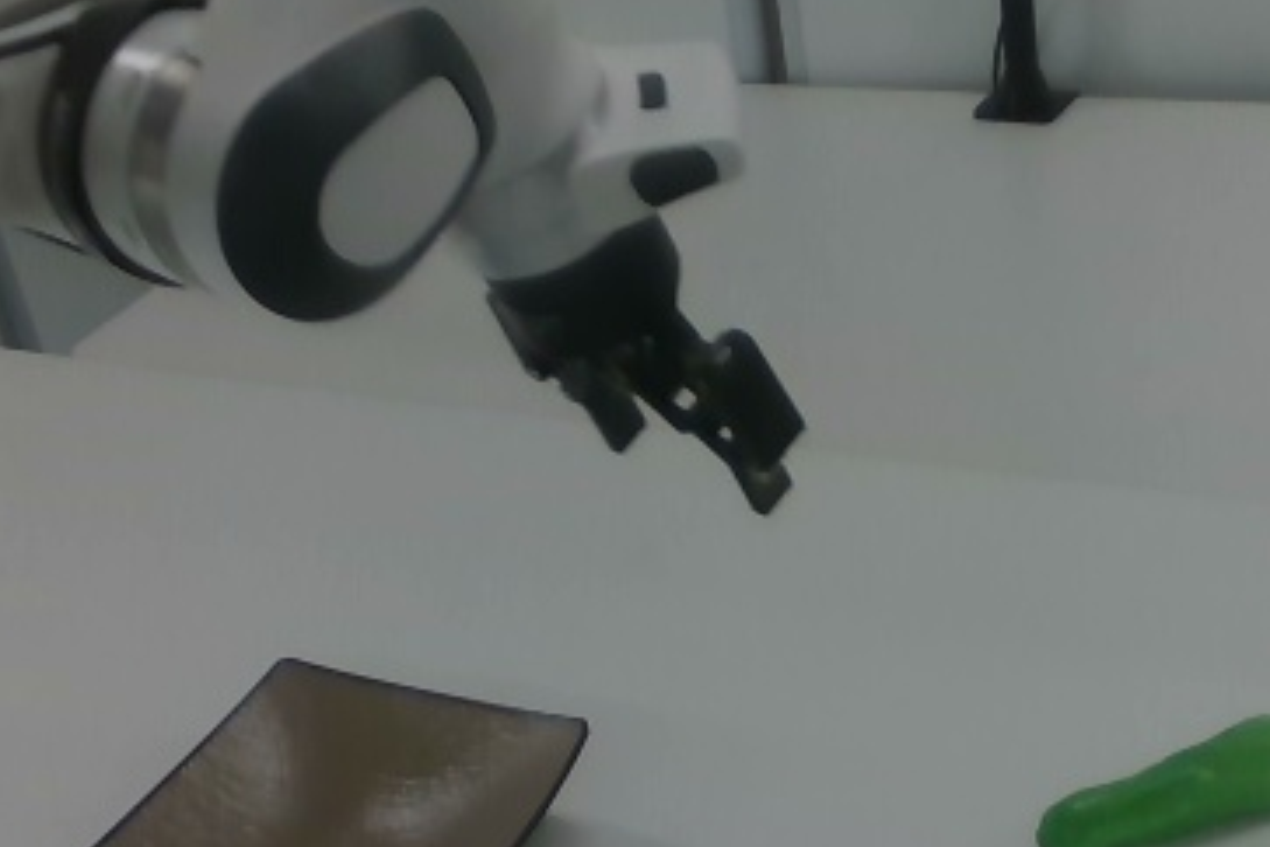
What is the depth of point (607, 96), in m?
0.80
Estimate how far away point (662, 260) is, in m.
0.85
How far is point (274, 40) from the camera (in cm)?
68.7
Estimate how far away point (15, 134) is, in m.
0.73
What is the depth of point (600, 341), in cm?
84.7
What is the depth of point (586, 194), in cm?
78.8
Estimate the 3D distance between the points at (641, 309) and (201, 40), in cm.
21.4
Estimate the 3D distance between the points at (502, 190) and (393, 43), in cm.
8.9
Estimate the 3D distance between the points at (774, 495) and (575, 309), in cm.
13.6
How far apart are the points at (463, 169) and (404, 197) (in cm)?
2.6
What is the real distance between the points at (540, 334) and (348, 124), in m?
0.18
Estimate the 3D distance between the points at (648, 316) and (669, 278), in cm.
1.8
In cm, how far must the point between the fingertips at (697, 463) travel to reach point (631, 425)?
4.4
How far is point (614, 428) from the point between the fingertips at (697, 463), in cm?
4.5
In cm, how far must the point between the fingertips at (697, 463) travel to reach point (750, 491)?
5.4
